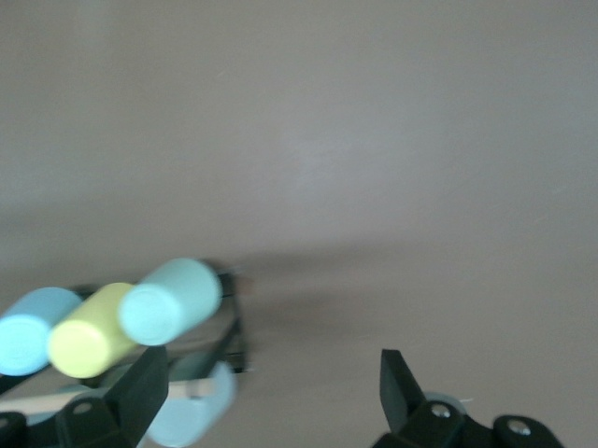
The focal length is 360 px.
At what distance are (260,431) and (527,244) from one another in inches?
17.08

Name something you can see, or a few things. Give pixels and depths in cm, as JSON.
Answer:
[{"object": "yellow cup", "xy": [89, 332], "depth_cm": 31.6}, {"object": "rack", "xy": [235, 329], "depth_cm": 46.0}, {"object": "light blue cup", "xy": [28, 329], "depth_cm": 32.9}, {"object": "mint-green cup", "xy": [170, 301], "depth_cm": 31.8}]

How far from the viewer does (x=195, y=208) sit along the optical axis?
0.474m

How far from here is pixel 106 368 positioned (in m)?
0.328

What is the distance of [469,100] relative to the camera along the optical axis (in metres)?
0.449

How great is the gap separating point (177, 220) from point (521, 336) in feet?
1.564

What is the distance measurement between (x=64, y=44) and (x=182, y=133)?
192mm

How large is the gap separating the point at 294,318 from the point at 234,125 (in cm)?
26.4

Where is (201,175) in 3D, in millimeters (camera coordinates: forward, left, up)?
(470, 130, 66)

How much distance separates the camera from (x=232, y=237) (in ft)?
1.557

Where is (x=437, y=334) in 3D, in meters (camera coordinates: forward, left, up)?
(0.473, -0.179, -0.144)

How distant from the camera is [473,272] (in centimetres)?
46.5

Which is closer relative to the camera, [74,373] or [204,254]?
[74,373]

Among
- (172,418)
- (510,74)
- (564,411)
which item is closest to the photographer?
(172,418)

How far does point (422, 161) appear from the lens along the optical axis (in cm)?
45.7

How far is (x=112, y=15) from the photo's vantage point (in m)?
0.459

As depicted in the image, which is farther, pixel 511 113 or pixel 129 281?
pixel 129 281

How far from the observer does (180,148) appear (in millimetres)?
468
